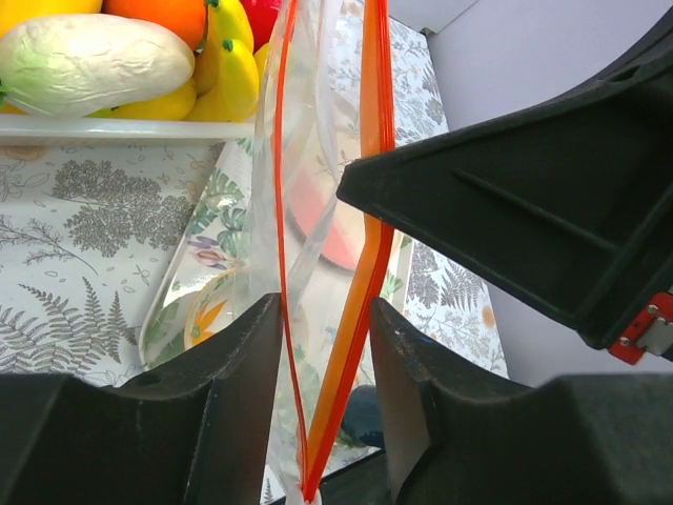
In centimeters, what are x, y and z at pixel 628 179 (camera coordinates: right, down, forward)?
(8.1, -2.1, 11.0)

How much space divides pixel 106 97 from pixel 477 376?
277 millimetres

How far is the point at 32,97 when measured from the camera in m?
0.227

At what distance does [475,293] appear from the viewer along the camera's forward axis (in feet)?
2.387

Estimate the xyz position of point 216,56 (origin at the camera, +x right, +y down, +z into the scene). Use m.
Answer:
(-0.085, -0.152, 0.312)

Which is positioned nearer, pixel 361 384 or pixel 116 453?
pixel 116 453

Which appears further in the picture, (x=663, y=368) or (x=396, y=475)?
(x=663, y=368)

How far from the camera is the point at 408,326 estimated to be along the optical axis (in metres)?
0.111

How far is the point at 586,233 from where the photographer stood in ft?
0.368

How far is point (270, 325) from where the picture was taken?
121mm

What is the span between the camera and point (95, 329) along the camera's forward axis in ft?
1.109

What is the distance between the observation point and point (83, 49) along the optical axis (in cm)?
23.5

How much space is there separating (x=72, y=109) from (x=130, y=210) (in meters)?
0.144

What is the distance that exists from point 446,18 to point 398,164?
0.885m

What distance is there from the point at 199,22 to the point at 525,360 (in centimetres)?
74.1

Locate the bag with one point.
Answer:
(317, 158)

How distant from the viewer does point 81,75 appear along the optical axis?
23.6cm

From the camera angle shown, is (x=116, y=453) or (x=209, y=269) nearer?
(x=116, y=453)
